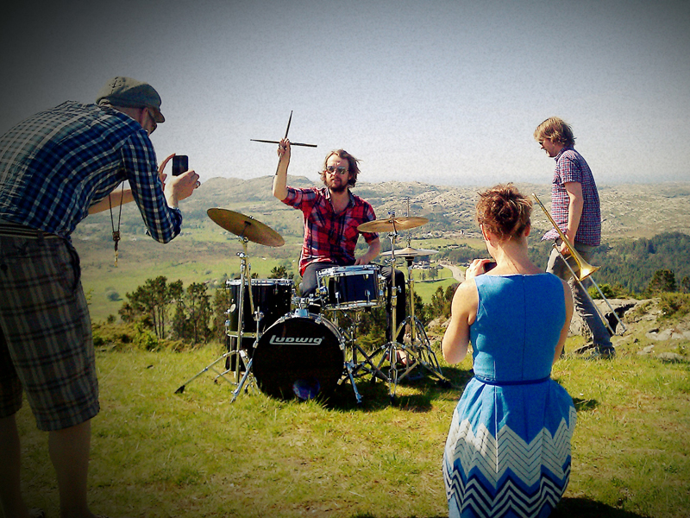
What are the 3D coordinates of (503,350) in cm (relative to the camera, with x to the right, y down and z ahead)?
(67, 39, 189)

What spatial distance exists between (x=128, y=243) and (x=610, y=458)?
1849 cm

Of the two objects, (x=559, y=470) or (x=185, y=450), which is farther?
(x=185, y=450)

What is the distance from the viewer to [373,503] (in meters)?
2.54

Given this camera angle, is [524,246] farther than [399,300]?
No

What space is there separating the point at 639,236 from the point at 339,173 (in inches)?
412

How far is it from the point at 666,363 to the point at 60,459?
5.76 metres

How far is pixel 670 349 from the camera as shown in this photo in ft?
18.5

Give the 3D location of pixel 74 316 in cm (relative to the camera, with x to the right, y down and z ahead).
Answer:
(-111, 24, 183)

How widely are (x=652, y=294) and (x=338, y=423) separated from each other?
21.2 ft

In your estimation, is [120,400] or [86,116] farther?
[120,400]

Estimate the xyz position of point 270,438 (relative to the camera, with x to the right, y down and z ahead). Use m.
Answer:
(-0.58, 1.39, 3.46)

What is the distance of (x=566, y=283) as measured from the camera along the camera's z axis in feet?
6.66

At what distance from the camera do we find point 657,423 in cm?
348

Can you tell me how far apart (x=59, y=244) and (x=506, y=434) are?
198 centimetres

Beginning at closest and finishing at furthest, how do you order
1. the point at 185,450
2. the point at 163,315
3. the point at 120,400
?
the point at 185,450
the point at 120,400
the point at 163,315

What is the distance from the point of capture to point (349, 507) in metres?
2.52

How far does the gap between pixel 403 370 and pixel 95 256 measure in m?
6.64

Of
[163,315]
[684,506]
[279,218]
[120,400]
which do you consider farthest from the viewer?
[279,218]

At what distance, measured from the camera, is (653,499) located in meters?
2.47

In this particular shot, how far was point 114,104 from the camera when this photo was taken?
218cm

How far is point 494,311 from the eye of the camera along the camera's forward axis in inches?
73.9

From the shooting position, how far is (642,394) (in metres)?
4.05
